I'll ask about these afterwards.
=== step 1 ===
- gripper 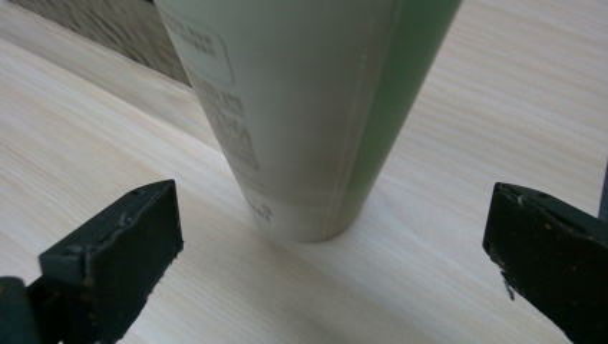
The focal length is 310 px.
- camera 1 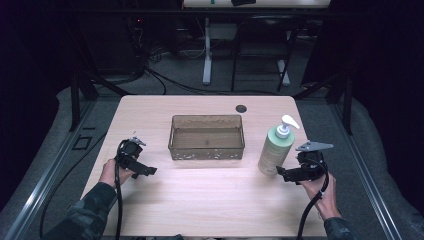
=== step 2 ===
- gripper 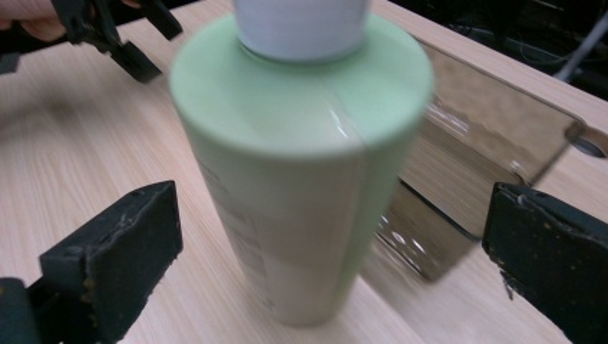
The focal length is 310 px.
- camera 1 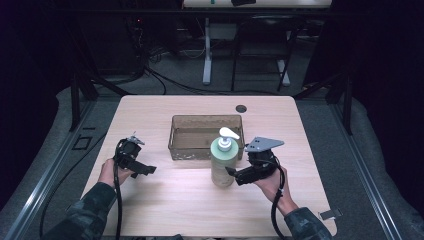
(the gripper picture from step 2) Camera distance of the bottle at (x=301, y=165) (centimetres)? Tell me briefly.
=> It's 8.2 centimeters away.
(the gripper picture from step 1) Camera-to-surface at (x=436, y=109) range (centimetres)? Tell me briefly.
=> About 23.6 centimeters from the camera.
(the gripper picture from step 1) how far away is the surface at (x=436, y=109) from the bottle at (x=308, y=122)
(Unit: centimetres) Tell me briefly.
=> Straight line: 18.7 centimeters.
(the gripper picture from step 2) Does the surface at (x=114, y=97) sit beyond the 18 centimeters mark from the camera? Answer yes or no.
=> Yes.
